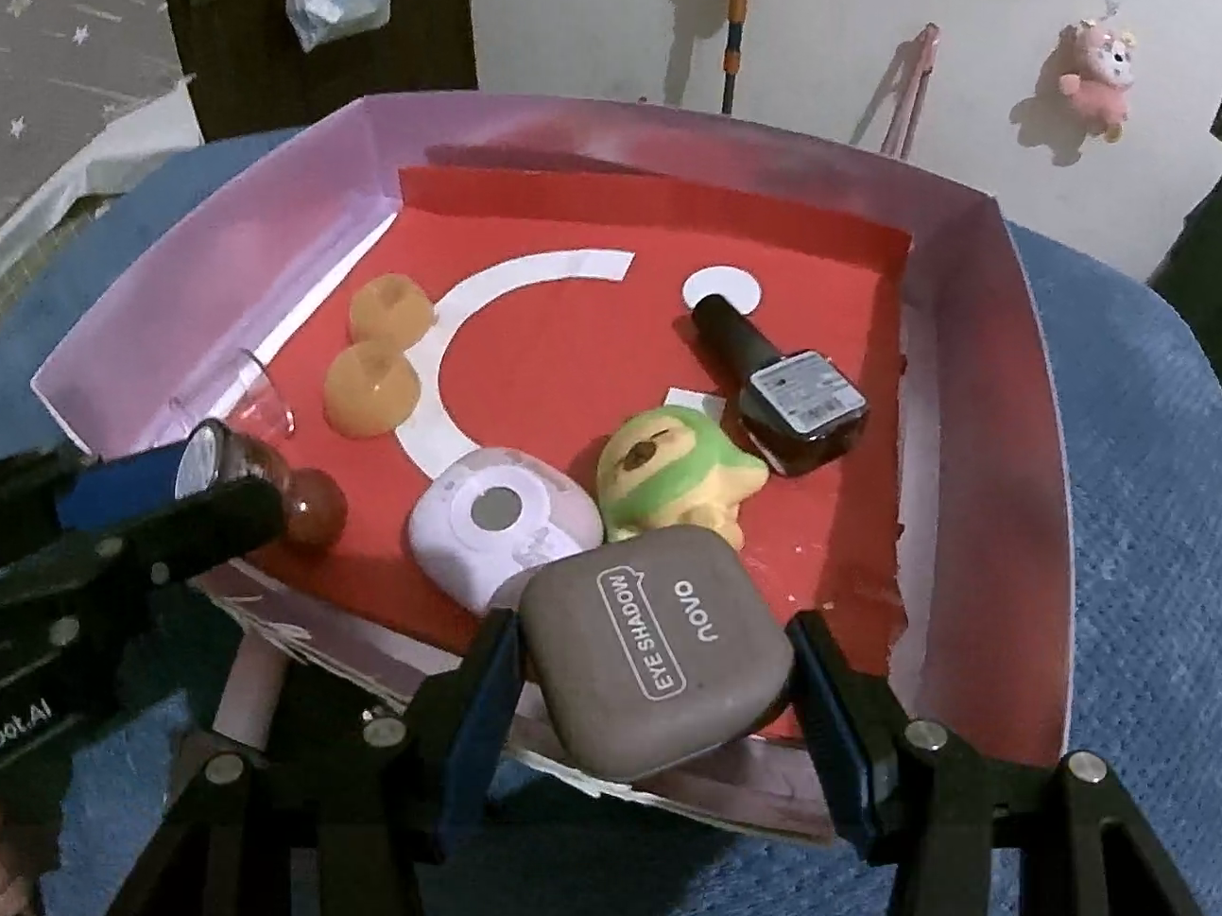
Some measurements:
1. I'd like the distance from the camera to the taupe eye shadow case at [652, 652]. Round it.
0.10 m
2. Camera-to-dark nail polish bottle at [784, 388] range? Round it.
0.18 m
3. The taupe eye shadow case at [652, 652]: how wide? Round it.
0.05 m
